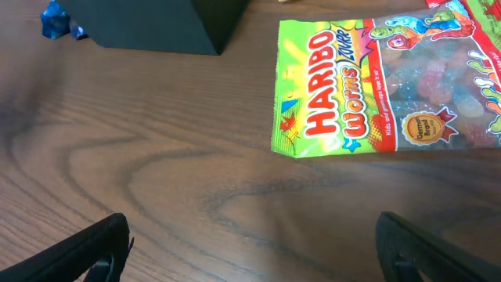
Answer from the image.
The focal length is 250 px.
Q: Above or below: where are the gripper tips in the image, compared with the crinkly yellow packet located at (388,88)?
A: below
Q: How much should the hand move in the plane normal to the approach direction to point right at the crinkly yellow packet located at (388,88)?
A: right: 10.6 cm; up: 2.7 cm
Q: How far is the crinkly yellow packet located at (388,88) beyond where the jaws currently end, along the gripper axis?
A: 11.9 cm
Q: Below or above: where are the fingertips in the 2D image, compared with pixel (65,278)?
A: above
